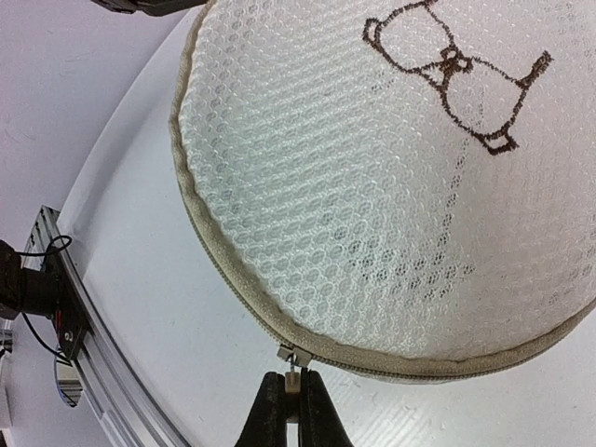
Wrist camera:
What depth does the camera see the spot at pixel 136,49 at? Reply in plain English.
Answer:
0.464 m.
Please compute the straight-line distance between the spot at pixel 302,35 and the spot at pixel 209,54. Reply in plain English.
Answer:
I'd say 0.034 m.
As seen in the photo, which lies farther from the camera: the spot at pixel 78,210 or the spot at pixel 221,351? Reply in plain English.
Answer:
I think the spot at pixel 78,210.
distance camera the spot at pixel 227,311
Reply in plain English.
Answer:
Roughly 0.254 m from the viewpoint.
